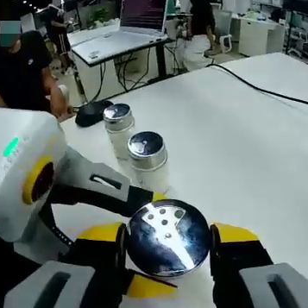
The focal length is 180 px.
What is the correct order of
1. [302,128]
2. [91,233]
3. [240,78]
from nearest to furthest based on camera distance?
1. [91,233]
2. [302,128]
3. [240,78]

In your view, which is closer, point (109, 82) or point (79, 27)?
point (109, 82)

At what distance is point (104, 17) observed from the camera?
217.8 cm

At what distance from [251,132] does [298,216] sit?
0.624ft

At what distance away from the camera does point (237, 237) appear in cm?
8.1

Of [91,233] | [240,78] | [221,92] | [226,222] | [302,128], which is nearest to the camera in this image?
[91,233]

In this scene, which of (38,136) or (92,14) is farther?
(92,14)

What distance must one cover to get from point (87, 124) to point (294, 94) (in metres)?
0.596

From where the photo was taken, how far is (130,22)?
580 millimetres

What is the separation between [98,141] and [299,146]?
41.3 centimetres

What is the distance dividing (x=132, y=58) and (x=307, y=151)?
95.26 inches

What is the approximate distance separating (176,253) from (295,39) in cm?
481.0

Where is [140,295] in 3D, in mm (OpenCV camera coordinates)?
(-13, 108, 107)

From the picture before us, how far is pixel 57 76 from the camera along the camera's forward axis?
2.988m

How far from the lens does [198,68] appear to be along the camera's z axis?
1.772 metres

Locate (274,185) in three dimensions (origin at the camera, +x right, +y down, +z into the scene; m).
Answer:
(0.188, 0.052, 0.237)

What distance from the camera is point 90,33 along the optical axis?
6.131 feet

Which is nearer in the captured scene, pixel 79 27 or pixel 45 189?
pixel 45 189

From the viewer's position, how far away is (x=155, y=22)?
0.467 m

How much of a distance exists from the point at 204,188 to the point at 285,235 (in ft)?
0.460

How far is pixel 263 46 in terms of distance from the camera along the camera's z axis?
2.428 metres

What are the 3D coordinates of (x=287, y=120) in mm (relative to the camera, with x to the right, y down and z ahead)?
(312, -75, 337)

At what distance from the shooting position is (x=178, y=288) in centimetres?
16.6
